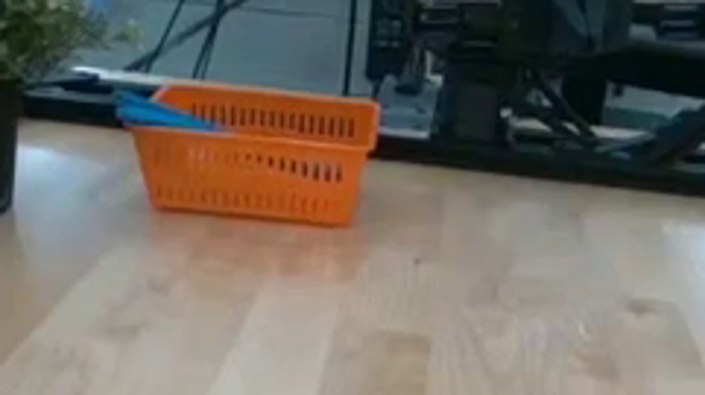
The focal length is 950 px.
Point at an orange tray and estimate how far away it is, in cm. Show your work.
Location: (273, 171)
Edges: (134, 141), (364, 164)
Apparent span = √((364 − 134)² + (164 − 141)²) = 231 px
Actual span ≈ 14.2 cm
Distance = focal length × actual span ÷ apparent span = 950 × 14.2 ÷ 231 = 58.4 cm
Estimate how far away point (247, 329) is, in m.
0.475
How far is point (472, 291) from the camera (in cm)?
54.4
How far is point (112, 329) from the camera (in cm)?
46.3
